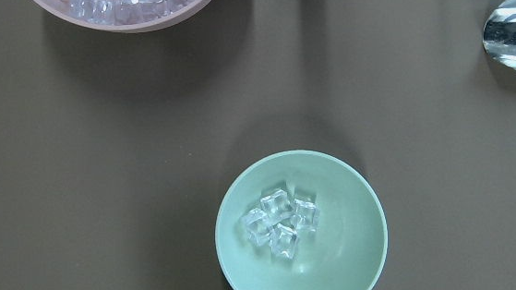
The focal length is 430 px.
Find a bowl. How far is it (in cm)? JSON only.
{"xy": [334, 270], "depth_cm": 37.5}
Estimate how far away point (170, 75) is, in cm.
40.6
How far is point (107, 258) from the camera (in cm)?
39.6
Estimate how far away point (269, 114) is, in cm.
40.2
